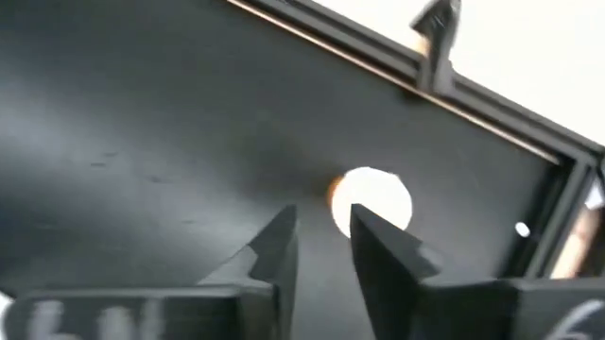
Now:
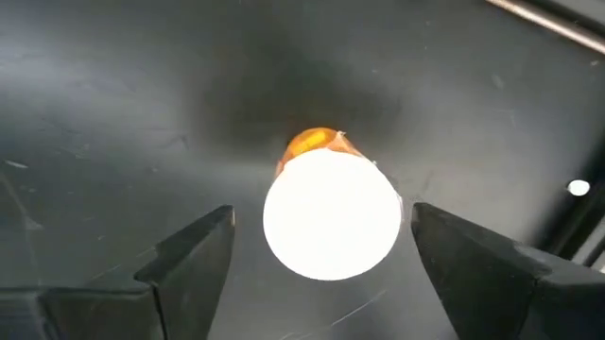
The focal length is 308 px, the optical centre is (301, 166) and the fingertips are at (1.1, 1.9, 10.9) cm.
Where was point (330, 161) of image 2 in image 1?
[375, 177]
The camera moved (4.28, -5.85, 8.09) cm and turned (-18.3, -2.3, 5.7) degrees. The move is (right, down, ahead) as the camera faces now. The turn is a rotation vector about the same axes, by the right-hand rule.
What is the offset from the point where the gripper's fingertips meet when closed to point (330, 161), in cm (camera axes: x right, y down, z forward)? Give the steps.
Same point in image 1: (375, 177)
Lens distortion: small
Without the rotation = (375, 177) rotated by (18.3, 2.3, -5.7) degrees = (388, 67)
Parallax in y = 67 - 161 = -94 px
Pixels from centre = 67 - 166 = -99 px
Depth = (focal length * move down - pixels from centre * move ahead) / parallax = (308 * (-5.85) - (-99) * 8.09) / (-94) = (-1801.8 - (-800.91)) / (-94) = -1000.89 / (-94) = 10.6 cm
Right of the camera = (x - centre x) * depth / focal length = (330 - 301) * 10.6 / 308 = 1.0 cm
Down from the camera = (y - centre y) * depth / focal length = (161 - 166) * 10.6 / 308 = -0.2 cm
From the fingertips = (right, down, depth) - fingertips = (1.0, -0.2, 10.6) - (1.1, 1.9, 10.9) = (-0.1, -2.1, -0.3) cm
If I closed now, would that point be between the fingertips? no
